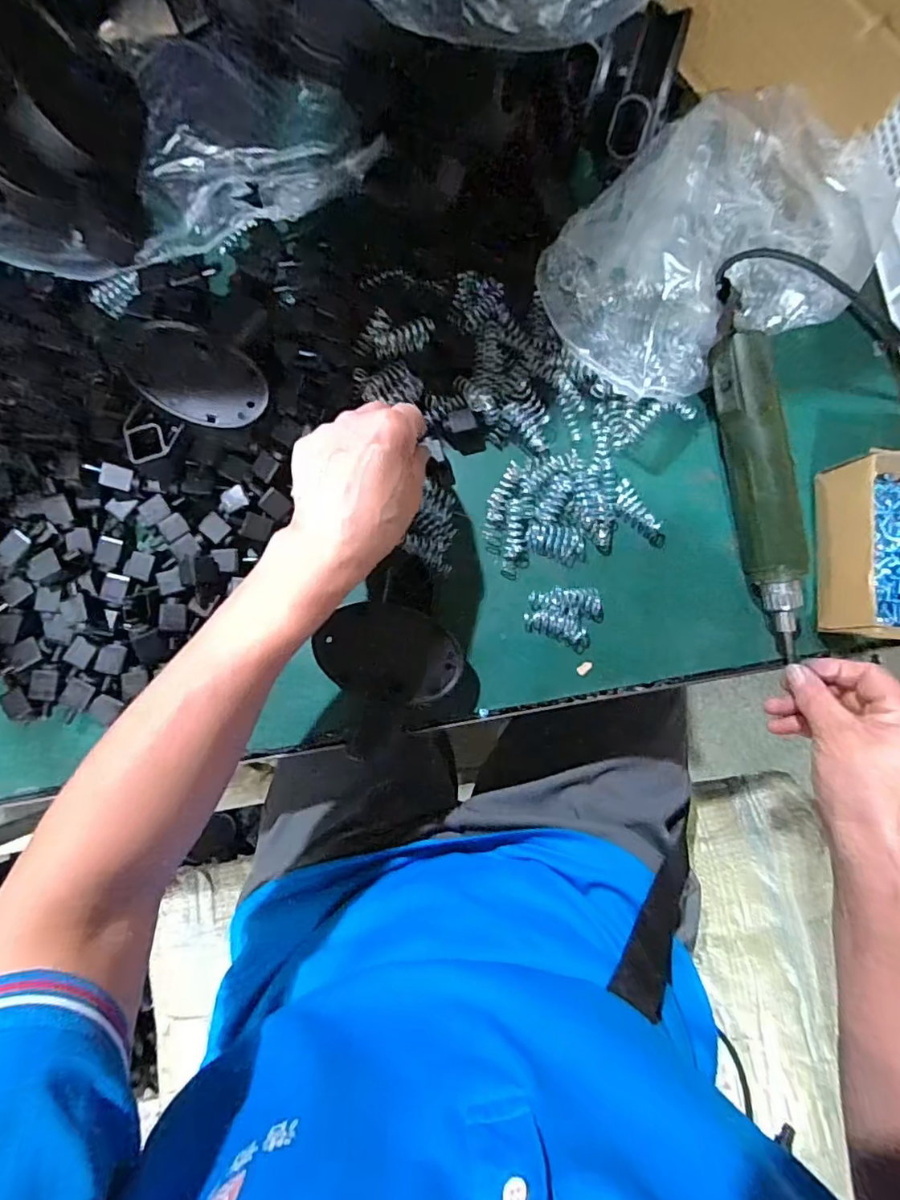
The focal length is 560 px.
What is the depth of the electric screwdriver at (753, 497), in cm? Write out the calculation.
Edge pixels: (727, 281), (794, 662)
Actual span parallel to the image plane ≈ 28.3 cm
Span in pixels = sqrt((794 - 727)^2 + (662 - 281)^2) = 387 px
Distance = focal length * actual span / span in pixels = 560 * 28.3 / 387 = 41.0 cm
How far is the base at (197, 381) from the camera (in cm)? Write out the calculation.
Edge pixels: (126, 342), (264, 412)
Actual span parallel to the image plane ≈ 10.7 cm
Span in pixels = sqrt((264 - 126)^2 + (412 - 342)^2) = 155 px
Distance = focal length * actual span / span in pixels = 560 * 10.7 / 155 = 38.7 cm
